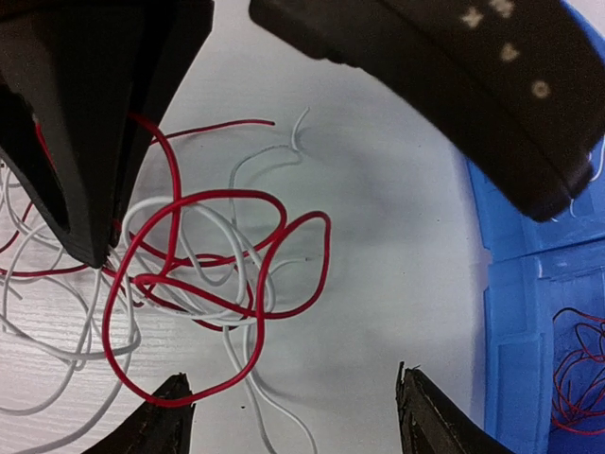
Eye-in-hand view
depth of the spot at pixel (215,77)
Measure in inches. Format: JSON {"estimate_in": 6.5}
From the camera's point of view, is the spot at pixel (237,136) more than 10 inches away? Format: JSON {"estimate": false}
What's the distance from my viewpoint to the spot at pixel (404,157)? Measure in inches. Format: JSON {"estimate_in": 7.3}
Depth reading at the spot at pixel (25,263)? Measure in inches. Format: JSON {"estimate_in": 4.6}
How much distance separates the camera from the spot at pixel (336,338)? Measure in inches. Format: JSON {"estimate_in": 5.9}
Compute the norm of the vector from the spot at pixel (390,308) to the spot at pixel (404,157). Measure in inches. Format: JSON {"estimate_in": 3.5}
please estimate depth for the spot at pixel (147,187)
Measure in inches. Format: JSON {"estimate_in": 5.6}
